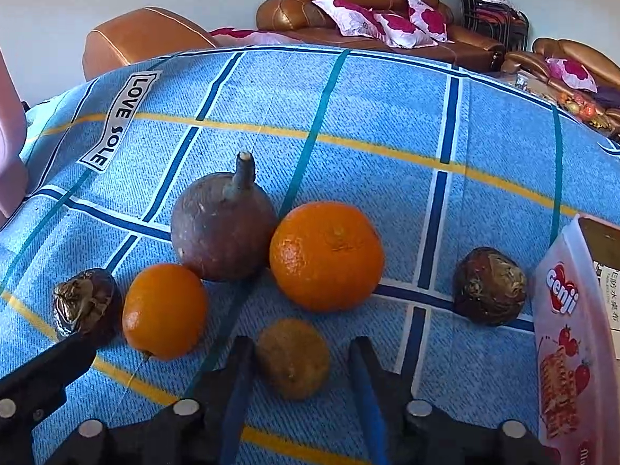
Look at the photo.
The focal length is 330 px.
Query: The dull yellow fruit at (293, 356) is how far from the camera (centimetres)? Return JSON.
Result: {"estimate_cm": 10.6}
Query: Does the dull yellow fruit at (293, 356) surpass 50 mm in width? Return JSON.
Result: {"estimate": false}
